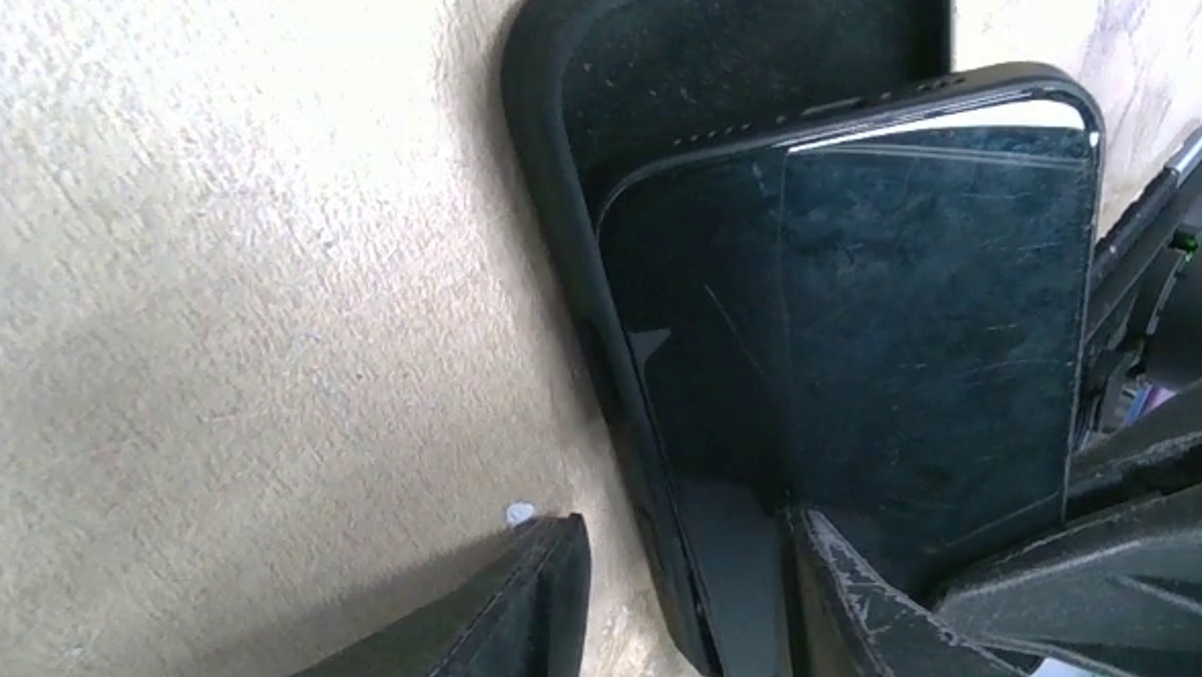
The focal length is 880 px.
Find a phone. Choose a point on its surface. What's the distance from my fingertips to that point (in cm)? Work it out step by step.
Where the fingertips would meet: pixel (682, 531), depth: about 14.8 cm
Phone: pixel (845, 246), depth: about 12.6 cm
Ahead = object depth - fingertip depth = 12.6 - 14.8 = -2.2 cm
Right of the fingertips: about 2.4 cm
Down from the fingertips: about -4.4 cm
Distance = sqrt(ahead^2 + right^2 + down^2) = sqrt((-2.2)^2 + 2.4^2 + (-4.4)^2) = 5.5 cm
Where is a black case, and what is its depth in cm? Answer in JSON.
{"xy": [730, 25], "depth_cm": 12.4}
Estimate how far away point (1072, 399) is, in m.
0.148
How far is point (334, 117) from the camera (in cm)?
9.5
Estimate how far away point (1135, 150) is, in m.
0.316
